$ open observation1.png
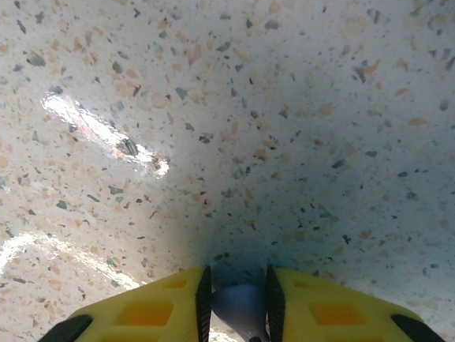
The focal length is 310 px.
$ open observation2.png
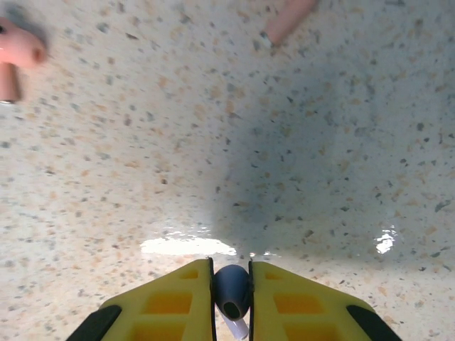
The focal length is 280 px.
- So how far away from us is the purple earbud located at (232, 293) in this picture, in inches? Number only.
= 3.3
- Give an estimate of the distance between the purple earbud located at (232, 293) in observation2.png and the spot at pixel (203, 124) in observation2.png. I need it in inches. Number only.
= 2.3
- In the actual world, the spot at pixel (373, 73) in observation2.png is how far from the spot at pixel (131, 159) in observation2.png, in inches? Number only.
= 3.6
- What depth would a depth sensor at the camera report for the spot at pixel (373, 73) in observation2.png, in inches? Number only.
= 3.4
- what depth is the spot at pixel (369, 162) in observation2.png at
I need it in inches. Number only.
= 3.7
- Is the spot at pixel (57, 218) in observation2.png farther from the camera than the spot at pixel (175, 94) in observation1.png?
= yes
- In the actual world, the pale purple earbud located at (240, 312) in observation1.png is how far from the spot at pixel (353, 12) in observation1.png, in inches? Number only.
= 3.2
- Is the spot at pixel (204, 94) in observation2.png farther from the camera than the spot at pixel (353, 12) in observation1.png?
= yes
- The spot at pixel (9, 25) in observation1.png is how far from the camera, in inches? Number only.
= 2.9
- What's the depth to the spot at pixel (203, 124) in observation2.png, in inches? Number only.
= 4.0
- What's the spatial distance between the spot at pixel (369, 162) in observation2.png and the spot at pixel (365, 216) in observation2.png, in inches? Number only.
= 0.8
